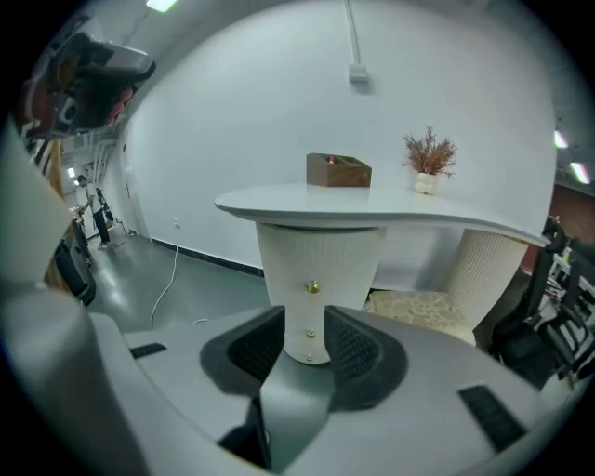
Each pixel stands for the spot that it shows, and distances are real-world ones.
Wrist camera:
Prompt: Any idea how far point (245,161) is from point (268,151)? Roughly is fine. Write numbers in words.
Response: one hundred seventy-two millimetres

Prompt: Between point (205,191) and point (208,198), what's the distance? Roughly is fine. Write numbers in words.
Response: sixty-six millimetres

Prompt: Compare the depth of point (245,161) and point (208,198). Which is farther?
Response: point (208,198)

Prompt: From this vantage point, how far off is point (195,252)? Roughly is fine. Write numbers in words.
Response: one thousand two hundred ninety-three millimetres

